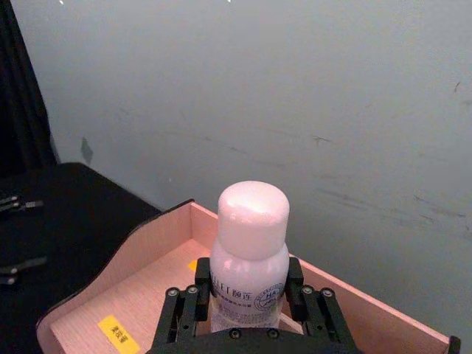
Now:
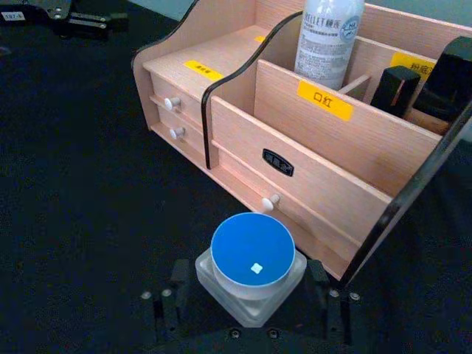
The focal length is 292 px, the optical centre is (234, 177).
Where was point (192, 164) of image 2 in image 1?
out of view
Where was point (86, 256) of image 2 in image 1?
out of view
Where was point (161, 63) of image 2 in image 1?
[72, 325]
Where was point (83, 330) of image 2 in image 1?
out of view
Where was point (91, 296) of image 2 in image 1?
out of view
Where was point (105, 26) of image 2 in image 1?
[12, 279]
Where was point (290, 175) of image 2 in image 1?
out of view
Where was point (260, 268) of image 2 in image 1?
out of view
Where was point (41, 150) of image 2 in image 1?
out of view
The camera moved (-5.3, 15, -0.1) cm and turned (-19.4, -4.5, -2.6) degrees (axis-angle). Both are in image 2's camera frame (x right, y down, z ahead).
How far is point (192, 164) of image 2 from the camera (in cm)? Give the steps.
Same point in image 1: out of view, so can't triangulate
Depth by eye ≈ 31.6 cm
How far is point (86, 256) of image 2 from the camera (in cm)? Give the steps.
Same point in image 1: out of view, so can't triangulate
Depth by eye ≈ 24.1 cm
